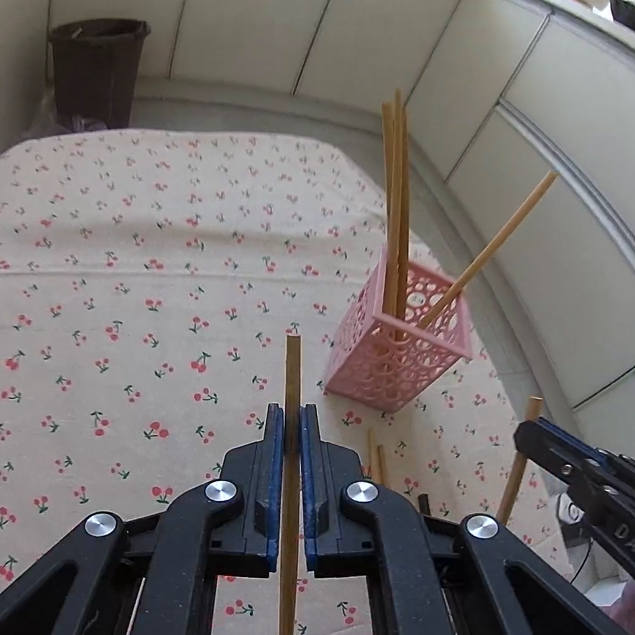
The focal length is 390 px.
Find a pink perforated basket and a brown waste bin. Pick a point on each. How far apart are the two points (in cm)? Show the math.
Pink perforated basket: pixel (375, 367), depth ≈ 27.4 cm
Brown waste bin: pixel (95, 55), depth ≈ 60.8 cm
Gap in the image plane ≈ 79.6 cm
Depth gap = 60.8 − 27.4 = 33.4 cm
Total distance = √(gap in the image plane² + depth gap²) = √(79.6² + 33.4²) = 86.3 cm
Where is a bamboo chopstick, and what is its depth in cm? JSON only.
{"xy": [544, 184], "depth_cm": 23.8}
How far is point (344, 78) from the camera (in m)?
1.068
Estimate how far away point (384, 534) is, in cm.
6.2
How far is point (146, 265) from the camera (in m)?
0.328
